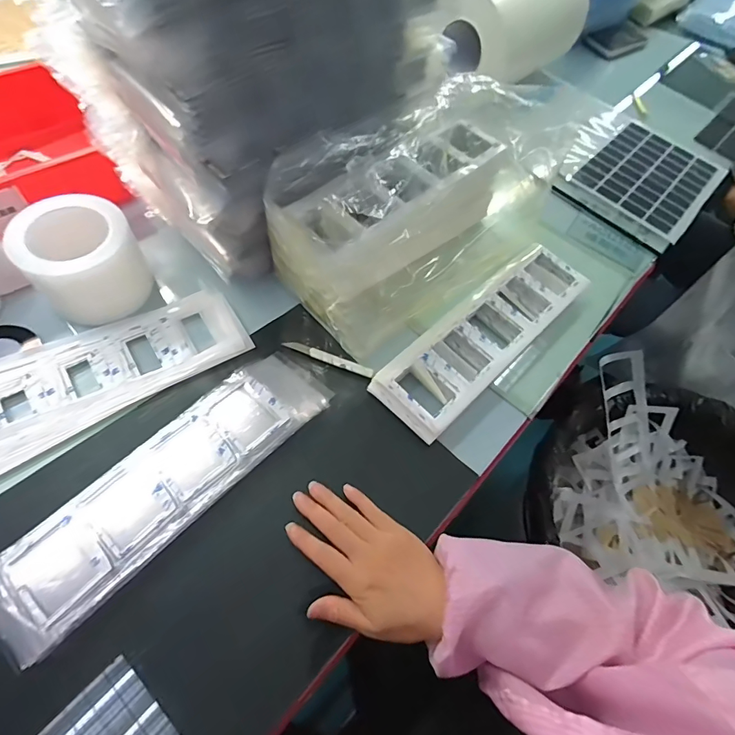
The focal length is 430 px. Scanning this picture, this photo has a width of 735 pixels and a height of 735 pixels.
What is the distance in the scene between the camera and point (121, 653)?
224.4 cm

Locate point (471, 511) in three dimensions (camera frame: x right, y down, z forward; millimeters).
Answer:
(177, 246, 728)

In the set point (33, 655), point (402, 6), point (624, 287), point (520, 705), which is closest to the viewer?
point (520, 705)

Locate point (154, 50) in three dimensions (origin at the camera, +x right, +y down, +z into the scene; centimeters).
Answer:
(-14.9, -22.2, 30.0)

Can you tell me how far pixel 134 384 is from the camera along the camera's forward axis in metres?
0.451

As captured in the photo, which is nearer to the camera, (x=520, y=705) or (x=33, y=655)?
(x=520, y=705)

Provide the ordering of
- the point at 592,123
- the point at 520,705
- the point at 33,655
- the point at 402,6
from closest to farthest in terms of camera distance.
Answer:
the point at 520,705 < the point at 33,655 < the point at 402,6 < the point at 592,123

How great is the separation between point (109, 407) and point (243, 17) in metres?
0.372

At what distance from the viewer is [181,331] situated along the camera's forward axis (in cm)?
48.8

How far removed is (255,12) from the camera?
1.111ft

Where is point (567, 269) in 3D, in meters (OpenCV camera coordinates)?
(0.266, -0.130, 0.571)

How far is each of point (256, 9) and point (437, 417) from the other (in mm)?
388

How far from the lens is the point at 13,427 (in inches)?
16.36

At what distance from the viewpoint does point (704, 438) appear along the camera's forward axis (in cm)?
81.2

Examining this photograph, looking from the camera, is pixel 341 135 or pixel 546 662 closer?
pixel 546 662

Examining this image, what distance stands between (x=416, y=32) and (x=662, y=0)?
1075 mm

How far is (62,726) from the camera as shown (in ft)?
6.545

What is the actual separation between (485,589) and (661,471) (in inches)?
26.92

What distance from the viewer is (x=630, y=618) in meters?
0.356

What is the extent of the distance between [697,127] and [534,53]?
37.2 cm

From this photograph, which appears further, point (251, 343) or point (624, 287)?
point (624, 287)

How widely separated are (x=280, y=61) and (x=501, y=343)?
0.380 metres

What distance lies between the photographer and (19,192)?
0.488 metres
